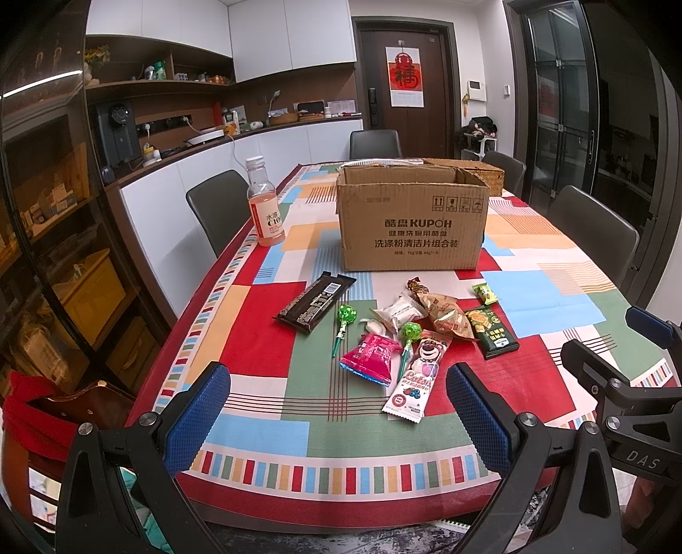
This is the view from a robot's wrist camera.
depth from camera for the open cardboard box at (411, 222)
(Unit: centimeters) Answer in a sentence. Measured from the camera, the open cardboard box at (411, 222) is 36.8 cm away.
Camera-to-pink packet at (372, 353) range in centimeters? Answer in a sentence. In camera coordinates, the pink packet at (372, 353) has a depth of 26.7 cm.
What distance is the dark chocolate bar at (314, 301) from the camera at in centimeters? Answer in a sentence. The camera sees the dark chocolate bar at (314, 301) at a depth of 36.9 cm.
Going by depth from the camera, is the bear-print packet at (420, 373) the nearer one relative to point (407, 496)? No.
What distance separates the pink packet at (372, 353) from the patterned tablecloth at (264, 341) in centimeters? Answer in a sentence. The pink packet at (372, 353) and the patterned tablecloth at (264, 341) are 14.9 cm apart.
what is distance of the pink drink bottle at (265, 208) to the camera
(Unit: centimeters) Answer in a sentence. The camera is separated from the pink drink bottle at (265, 208) by 50.7 cm.
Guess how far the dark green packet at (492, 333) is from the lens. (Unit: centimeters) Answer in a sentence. The z-distance from the camera to the dark green packet at (492, 333) is 28.7 cm.
